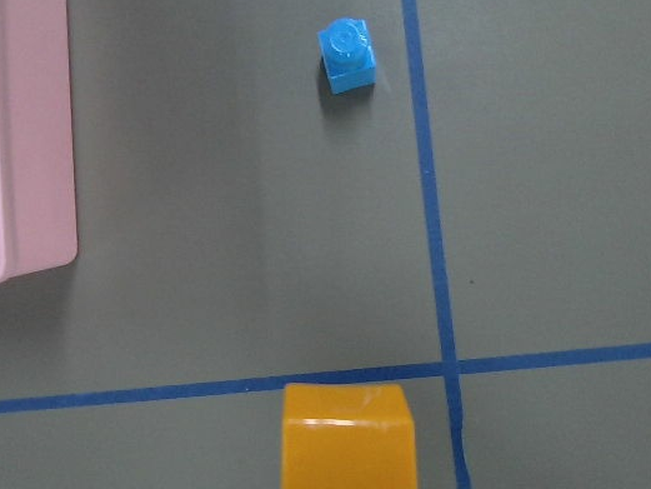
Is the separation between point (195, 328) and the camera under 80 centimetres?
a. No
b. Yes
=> b
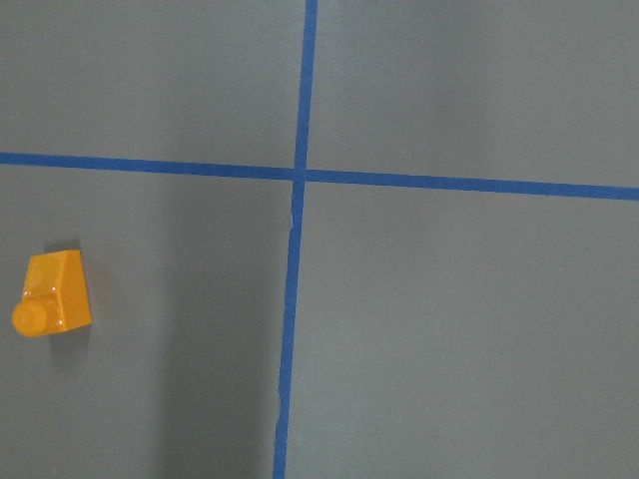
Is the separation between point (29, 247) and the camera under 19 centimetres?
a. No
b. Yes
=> a
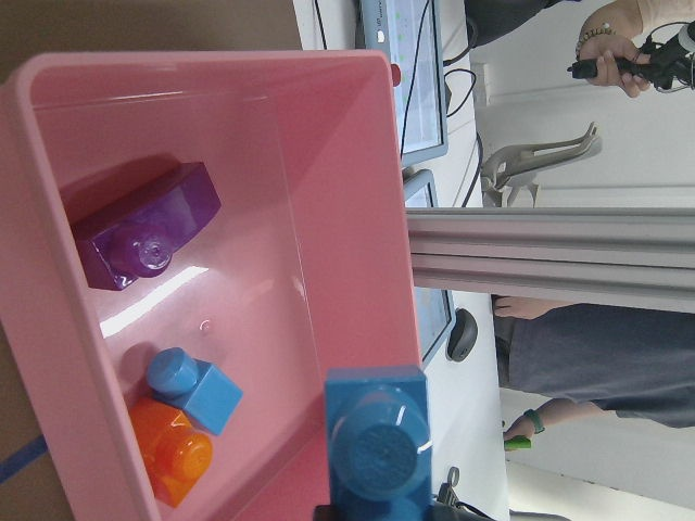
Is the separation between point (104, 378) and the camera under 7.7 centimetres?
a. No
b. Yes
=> a
